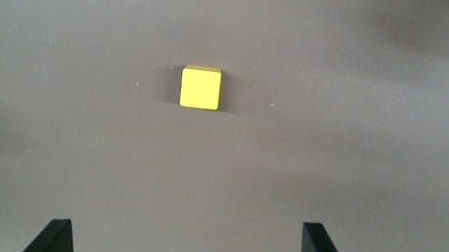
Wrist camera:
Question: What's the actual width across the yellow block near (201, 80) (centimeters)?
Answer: 5.1

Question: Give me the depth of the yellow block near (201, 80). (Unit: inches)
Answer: 20.0

